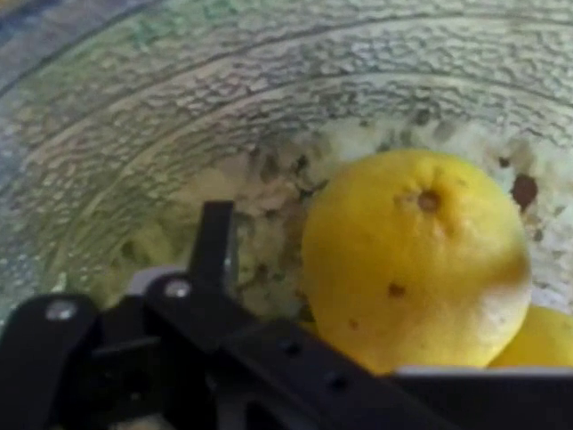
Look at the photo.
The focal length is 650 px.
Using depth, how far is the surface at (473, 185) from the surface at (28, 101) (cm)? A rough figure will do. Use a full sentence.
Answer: Measured in 3D, the distance from the surface at (473, 185) to the surface at (28, 101) is 10 cm.
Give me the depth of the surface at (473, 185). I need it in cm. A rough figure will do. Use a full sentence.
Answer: The surface at (473, 185) sits 15 cm from the camera.
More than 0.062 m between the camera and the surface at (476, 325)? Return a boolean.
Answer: True
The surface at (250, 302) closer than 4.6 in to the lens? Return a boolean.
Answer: False
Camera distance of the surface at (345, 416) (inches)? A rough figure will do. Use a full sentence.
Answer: The distance from the camera to the surface at (345, 416) is 3 in.
